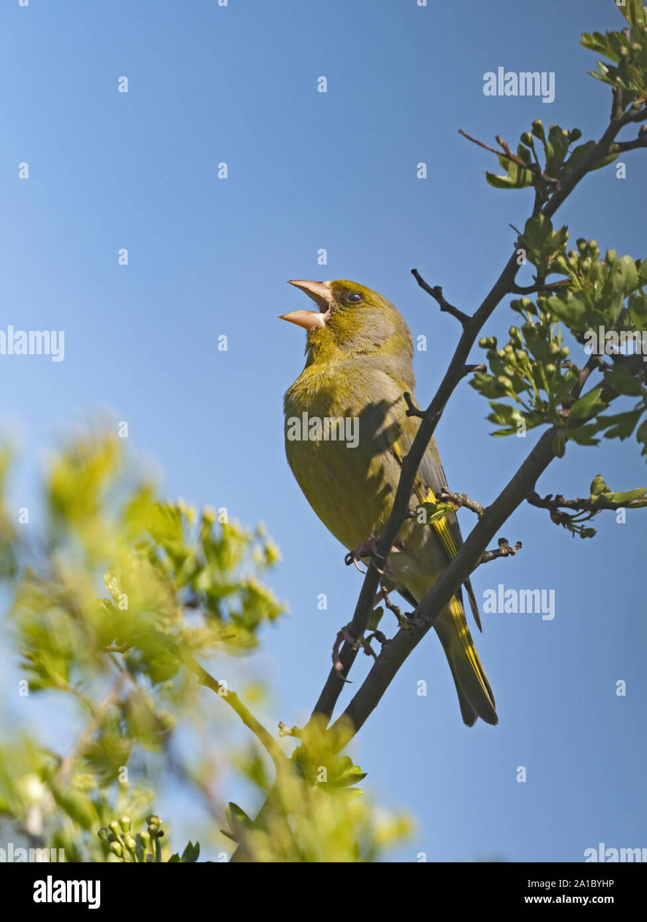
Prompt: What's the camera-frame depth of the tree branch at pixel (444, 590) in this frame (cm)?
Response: 41.2 cm

